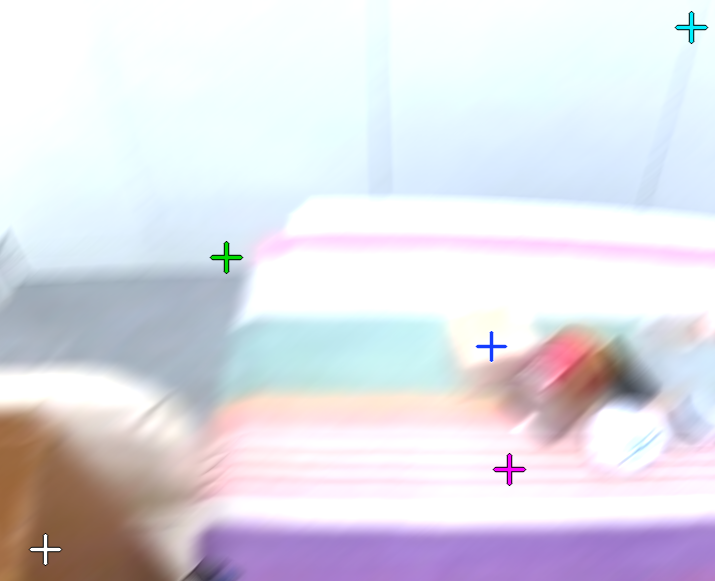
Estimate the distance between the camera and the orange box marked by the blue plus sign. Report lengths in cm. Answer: 43.3 cm
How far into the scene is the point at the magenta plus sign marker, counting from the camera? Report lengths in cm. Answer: 40.6 cm
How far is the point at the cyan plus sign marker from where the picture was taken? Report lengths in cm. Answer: 76.2 cm
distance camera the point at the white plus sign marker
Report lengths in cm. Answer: 23.2 cm
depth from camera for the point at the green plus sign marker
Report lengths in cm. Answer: 123.3 cm
